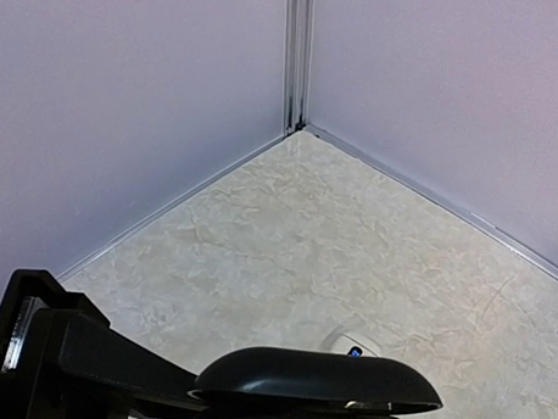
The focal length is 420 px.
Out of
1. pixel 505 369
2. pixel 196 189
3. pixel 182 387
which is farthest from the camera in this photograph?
pixel 196 189

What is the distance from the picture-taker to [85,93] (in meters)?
0.447

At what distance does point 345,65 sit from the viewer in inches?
25.34

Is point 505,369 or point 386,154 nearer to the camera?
point 505,369

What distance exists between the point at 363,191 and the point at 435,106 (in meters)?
0.169

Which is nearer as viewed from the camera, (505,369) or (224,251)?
(505,369)

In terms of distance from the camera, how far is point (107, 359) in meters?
0.109

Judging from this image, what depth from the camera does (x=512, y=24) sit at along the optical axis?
0.419 metres

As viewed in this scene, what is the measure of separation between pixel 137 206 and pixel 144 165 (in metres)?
0.065

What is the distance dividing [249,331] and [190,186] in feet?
0.982

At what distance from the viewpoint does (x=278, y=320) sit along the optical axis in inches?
18.16

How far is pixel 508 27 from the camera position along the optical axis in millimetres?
424

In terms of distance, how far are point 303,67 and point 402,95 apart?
0.633 ft

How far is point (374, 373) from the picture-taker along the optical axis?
0.094 meters

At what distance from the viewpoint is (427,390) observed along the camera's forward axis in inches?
3.67

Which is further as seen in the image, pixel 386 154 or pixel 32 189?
pixel 386 154

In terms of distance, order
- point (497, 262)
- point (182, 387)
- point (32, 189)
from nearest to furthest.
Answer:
point (182, 387) → point (32, 189) → point (497, 262)

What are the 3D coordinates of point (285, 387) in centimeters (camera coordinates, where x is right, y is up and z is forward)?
(0.1, -4.1, 8.9)

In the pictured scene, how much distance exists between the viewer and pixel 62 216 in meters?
0.497

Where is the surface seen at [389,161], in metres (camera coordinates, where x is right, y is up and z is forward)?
(0.183, 0.081, 0.674)

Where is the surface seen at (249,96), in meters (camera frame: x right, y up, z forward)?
(-0.050, 0.187, 0.673)

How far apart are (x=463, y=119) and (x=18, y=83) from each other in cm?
56.5

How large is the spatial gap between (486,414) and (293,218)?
0.357 metres
